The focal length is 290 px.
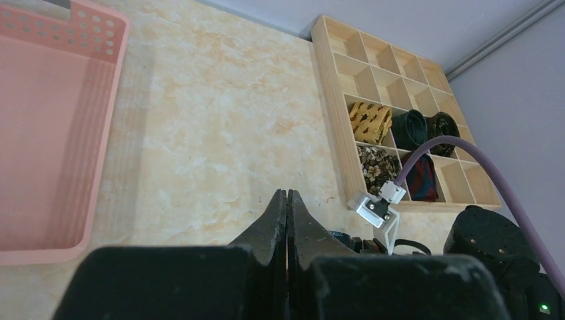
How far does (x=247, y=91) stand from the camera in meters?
0.511

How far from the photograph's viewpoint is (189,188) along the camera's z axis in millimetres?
388

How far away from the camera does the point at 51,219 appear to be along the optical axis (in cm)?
30.0

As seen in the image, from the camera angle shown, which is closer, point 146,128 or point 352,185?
point 146,128

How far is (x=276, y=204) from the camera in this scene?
125 mm

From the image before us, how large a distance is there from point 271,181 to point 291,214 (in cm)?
34.6

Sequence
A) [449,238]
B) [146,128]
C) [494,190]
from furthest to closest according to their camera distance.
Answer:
[494,190] > [146,128] > [449,238]

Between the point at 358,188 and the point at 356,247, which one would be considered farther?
the point at 358,188

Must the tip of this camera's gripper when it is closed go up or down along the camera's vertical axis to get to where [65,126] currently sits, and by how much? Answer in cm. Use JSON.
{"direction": "up", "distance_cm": 6.0}

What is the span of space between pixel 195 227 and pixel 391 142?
0.407 meters

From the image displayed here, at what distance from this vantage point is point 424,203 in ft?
1.782

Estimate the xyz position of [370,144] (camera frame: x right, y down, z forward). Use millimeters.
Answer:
(156, -29, 535)

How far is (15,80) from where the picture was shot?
0.338 meters

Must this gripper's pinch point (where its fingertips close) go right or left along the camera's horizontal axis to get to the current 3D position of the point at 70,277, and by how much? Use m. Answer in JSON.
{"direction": "left", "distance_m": 0.221}

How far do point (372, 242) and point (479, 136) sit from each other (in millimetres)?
660

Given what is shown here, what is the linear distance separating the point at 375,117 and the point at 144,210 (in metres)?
0.421

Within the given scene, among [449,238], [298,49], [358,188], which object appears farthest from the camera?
[298,49]

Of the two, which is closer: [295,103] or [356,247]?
[356,247]

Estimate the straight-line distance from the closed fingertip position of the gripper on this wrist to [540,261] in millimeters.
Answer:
248

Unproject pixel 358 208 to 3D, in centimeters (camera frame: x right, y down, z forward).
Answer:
(7.9, 5.3, 31.7)

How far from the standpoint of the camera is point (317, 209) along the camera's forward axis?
0.478 m

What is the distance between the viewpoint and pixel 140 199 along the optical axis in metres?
0.353

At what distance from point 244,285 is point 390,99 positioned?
0.744 metres

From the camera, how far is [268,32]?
1.999 ft

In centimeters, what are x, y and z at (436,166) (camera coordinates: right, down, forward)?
(34.9, 1.4, 66.8)

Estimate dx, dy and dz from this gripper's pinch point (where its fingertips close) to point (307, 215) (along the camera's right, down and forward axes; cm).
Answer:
(0.8, 0.2, -3.6)

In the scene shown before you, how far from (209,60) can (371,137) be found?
31.6cm
